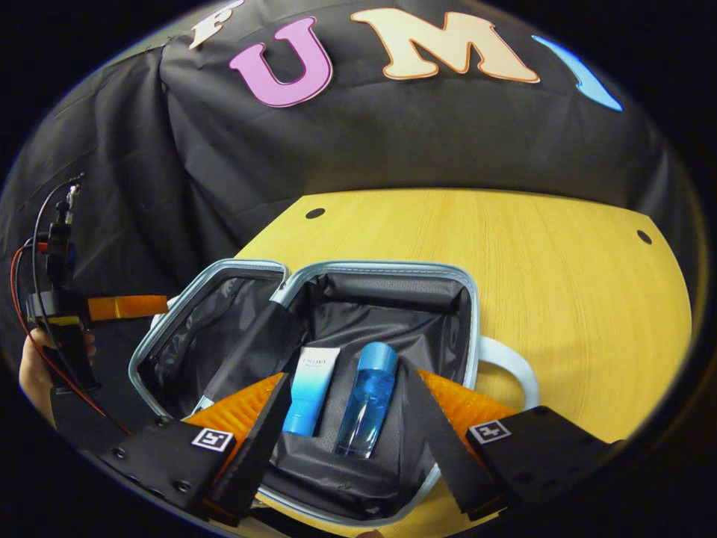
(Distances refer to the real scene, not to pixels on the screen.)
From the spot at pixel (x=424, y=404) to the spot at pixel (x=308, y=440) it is 191 mm.
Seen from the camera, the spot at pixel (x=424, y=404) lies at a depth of 90 mm.
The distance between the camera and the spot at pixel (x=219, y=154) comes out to 634 mm.
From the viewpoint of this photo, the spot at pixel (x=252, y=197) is 763 mm away.
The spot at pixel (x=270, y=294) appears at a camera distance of 344 mm.
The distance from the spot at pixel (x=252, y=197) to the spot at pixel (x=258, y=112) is 357 mm.
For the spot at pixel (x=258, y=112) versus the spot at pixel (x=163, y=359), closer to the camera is the spot at pixel (x=163, y=359).
